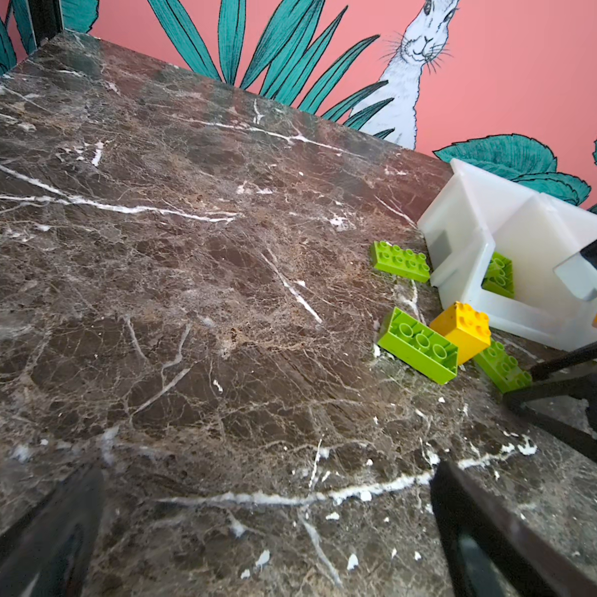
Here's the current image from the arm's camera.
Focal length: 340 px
To line the gripper up with the yellow lego at [460, 322] along the image's horizontal axis, should it move left or right?
right
As seen in the frame, on which horizontal side of the long lime green brick at [407, 339] are the fingertips?
left
Is 9 centimetres of forward travel too little to carry the fingertips to the point where they line up with the yellow lego at [460, 322]? True or false?
true
